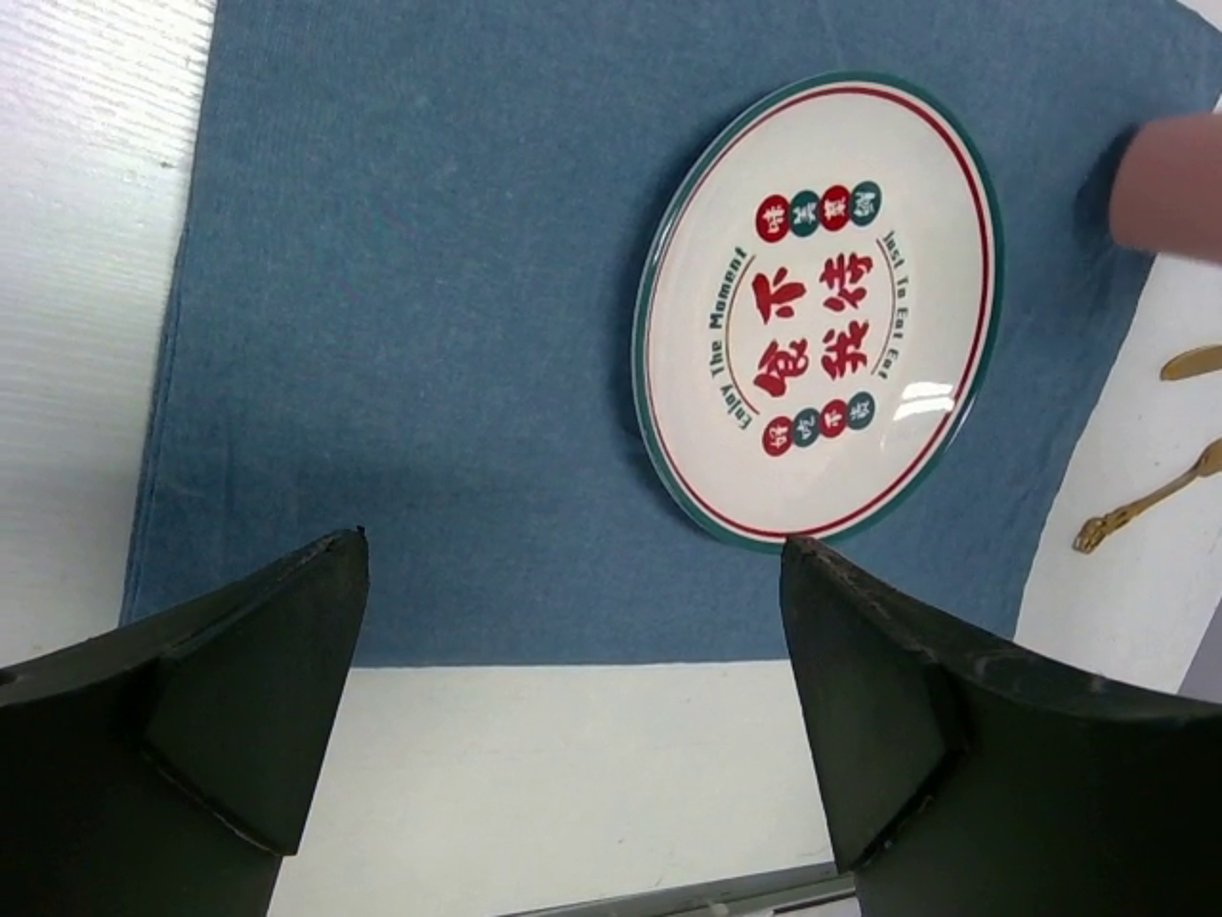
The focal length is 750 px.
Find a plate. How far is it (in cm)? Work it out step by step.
Position in the image: (821, 295)
Edges: (750, 544), (883, 78)
Apparent span = √((883 - 750)² + (544 - 78)²) = 485 px
Physical span ≈ 19.6 cm
Depth = focal length · physical span / apparent span = 750 · 19.6 / 485 = 30.3 cm
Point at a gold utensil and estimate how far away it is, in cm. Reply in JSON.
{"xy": [1100, 526], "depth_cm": 50.2}
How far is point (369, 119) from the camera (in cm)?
22.8
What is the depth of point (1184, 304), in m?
0.47
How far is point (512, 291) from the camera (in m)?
0.27
